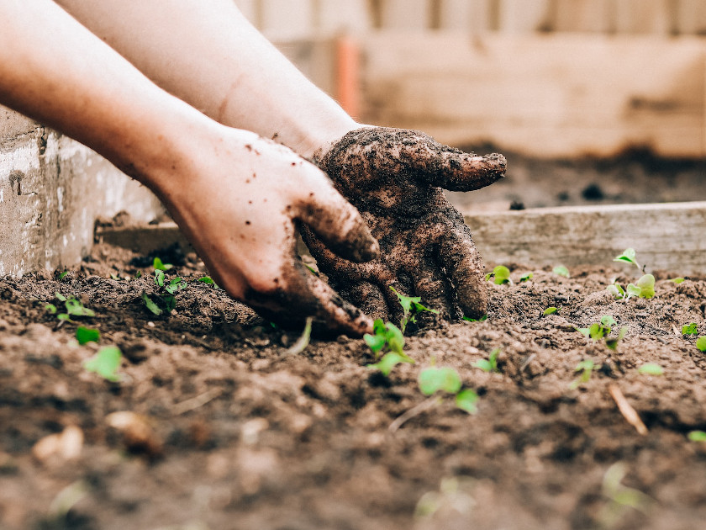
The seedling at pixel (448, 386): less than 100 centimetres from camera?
yes
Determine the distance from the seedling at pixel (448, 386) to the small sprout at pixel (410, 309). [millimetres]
137 millimetres
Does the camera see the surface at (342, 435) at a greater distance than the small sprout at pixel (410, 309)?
no
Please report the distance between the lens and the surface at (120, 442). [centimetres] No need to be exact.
40 centimetres
